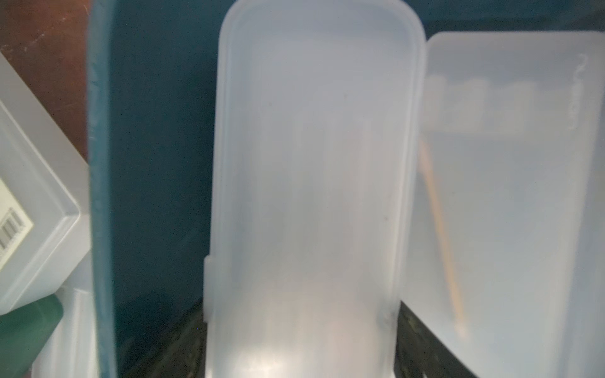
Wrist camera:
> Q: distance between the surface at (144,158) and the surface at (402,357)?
11.5 centimetres
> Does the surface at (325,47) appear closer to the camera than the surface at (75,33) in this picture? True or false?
true
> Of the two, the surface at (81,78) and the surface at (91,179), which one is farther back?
the surface at (81,78)
